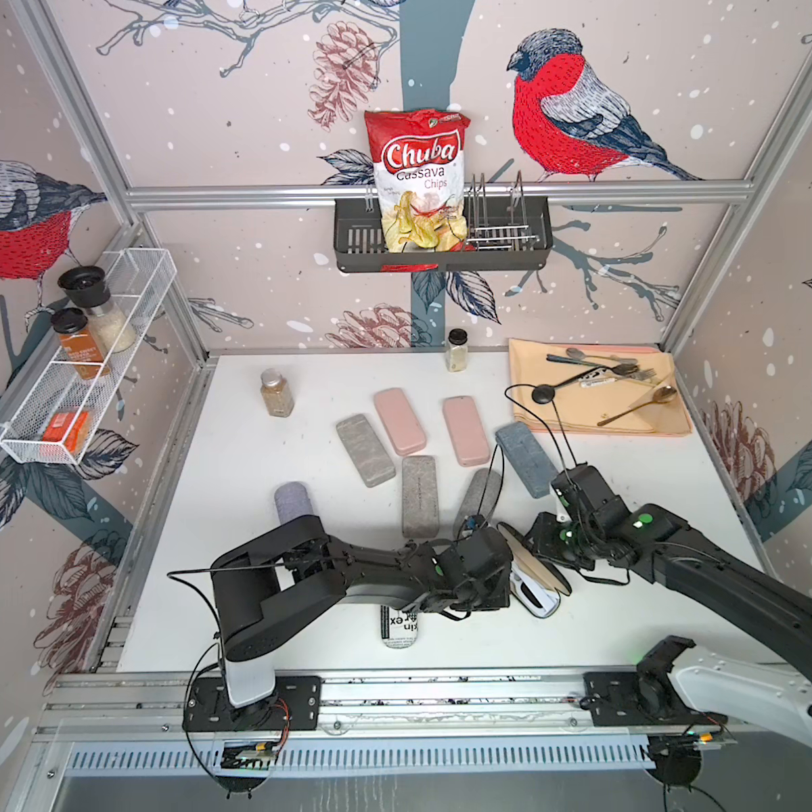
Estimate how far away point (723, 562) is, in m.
0.518
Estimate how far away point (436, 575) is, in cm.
65.0
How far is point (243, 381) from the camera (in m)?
1.198
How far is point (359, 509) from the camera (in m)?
0.965
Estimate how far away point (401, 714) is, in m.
0.740
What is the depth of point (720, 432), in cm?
109.2
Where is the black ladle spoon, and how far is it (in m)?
(543, 393), 1.134 m
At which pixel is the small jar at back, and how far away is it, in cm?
(459, 354), 114.8 cm
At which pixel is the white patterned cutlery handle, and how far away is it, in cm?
(597, 377), 116.4 cm
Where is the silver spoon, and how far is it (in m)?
(574, 351), 1.214 m
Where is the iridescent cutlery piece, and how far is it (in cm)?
(549, 355), 121.6 cm
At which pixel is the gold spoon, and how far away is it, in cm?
(666, 392), 111.5 cm
